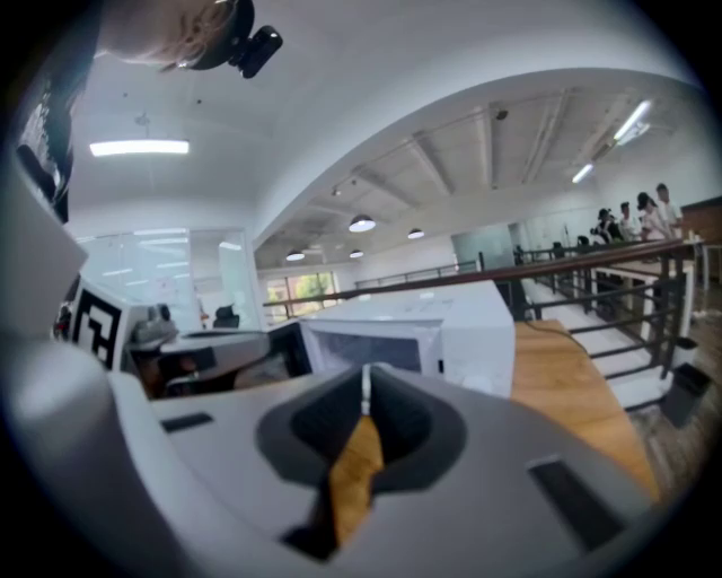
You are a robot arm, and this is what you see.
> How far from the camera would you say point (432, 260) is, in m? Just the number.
4.97
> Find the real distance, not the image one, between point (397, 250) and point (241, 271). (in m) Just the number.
4.44
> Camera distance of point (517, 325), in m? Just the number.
0.58
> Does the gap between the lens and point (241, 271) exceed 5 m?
no
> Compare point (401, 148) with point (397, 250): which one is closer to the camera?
point (401, 148)
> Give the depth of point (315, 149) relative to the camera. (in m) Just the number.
1.46
